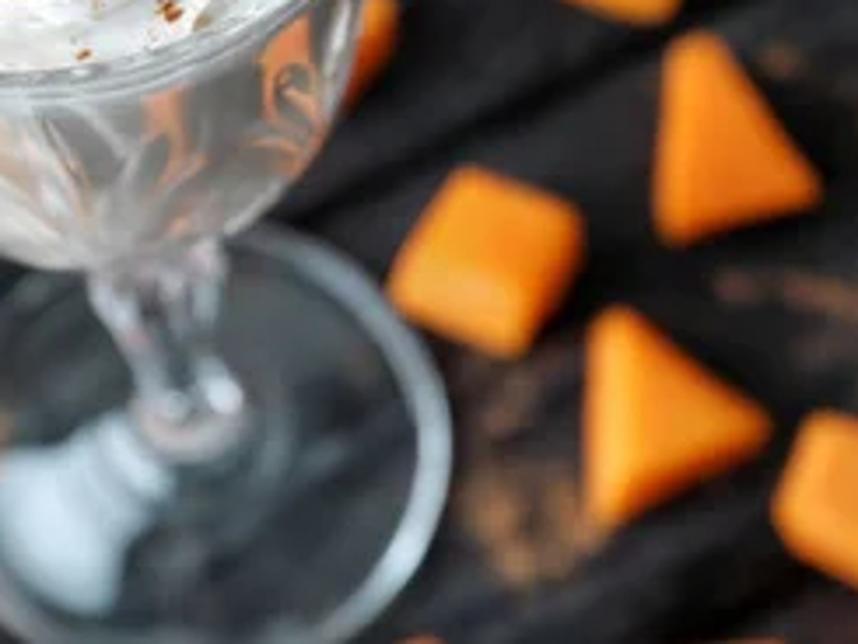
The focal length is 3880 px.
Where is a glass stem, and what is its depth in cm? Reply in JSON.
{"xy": [176, 351], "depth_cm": 46.8}
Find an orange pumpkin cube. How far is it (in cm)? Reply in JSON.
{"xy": [488, 260], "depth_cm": 45.6}
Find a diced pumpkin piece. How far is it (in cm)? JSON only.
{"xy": [656, 421], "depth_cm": 45.0}
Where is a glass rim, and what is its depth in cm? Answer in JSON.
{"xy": [134, 57], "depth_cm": 35.5}
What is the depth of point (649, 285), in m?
0.466
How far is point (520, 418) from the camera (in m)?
0.460
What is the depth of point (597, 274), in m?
0.466
